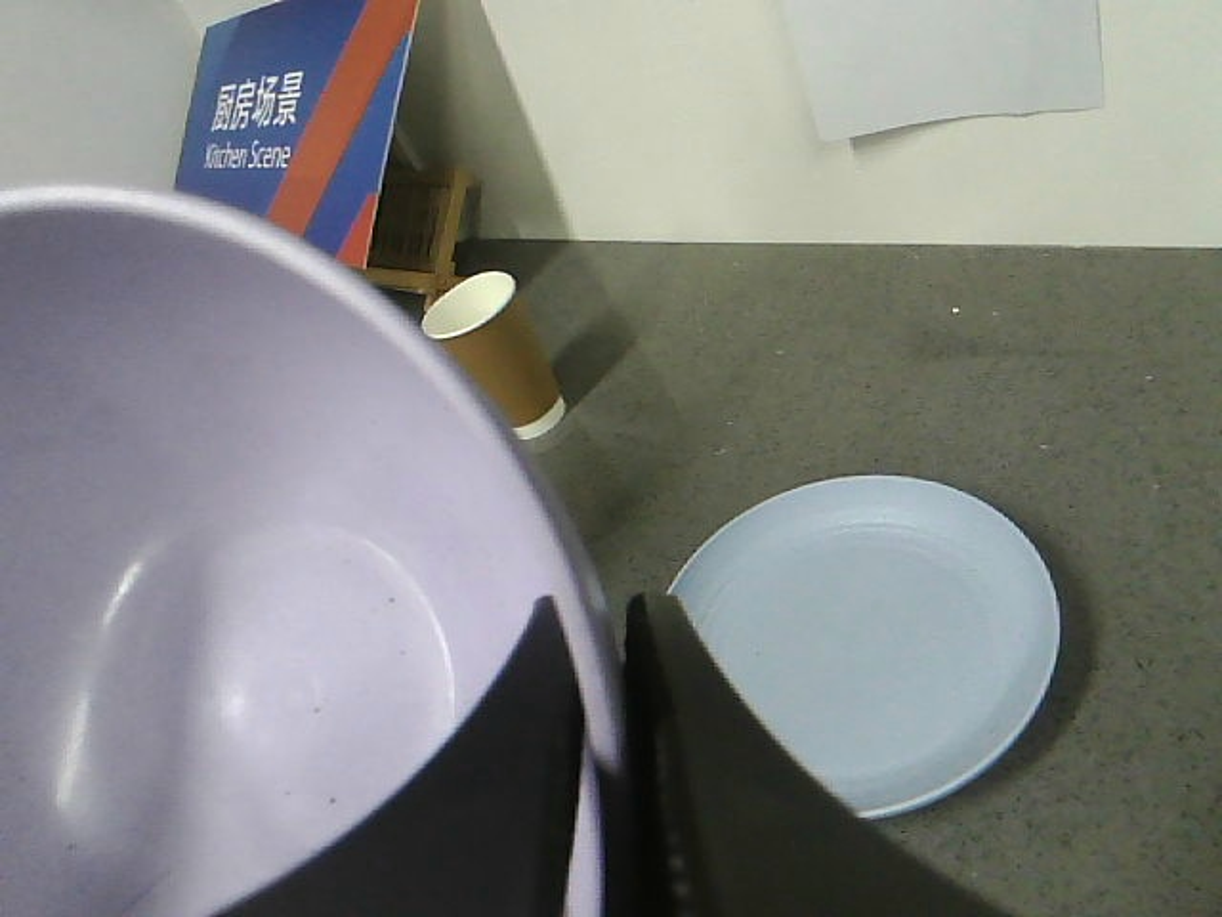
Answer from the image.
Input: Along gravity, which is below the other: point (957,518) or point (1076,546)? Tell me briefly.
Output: The one that's lower is point (1076,546).
